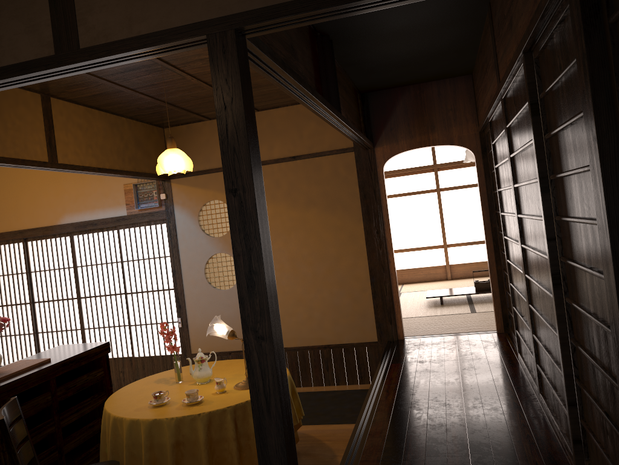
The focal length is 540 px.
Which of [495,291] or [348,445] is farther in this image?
[495,291]

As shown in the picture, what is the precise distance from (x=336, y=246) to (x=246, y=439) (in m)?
2.66

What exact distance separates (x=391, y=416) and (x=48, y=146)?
10.8ft

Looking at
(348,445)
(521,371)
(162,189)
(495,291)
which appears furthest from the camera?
(162,189)

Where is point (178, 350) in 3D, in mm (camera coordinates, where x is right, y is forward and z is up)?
(-983, 4024, -1004)

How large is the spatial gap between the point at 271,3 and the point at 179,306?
489 cm

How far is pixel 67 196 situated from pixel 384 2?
5711mm

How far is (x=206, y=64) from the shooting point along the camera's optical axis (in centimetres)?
406

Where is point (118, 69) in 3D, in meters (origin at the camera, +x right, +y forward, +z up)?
(-1.40, 3.92, 1.08)

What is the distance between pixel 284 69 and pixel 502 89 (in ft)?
5.43

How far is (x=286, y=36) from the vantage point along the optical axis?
2889mm

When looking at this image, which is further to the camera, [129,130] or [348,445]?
[129,130]

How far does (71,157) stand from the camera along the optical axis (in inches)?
178

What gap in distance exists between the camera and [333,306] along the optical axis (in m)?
5.72

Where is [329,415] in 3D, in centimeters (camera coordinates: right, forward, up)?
(18, 487, -180)

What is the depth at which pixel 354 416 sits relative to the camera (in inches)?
188

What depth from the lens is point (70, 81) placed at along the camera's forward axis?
407 centimetres

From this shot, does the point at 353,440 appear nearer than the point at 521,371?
Yes

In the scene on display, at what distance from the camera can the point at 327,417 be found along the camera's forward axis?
15.8 ft

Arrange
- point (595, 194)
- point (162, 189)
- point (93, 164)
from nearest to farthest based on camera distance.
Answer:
1. point (595, 194)
2. point (93, 164)
3. point (162, 189)

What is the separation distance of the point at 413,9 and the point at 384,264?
283 cm

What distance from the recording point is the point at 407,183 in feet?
45.2

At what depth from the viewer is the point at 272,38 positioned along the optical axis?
2.62 m
